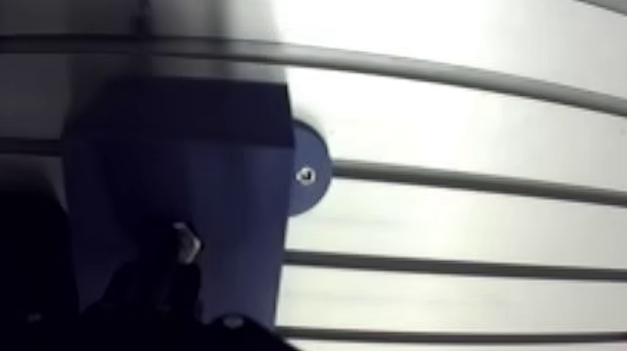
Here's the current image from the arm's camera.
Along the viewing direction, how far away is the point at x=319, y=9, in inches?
about 8.5 in
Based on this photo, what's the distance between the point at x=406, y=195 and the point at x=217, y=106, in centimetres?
about 10.6 cm
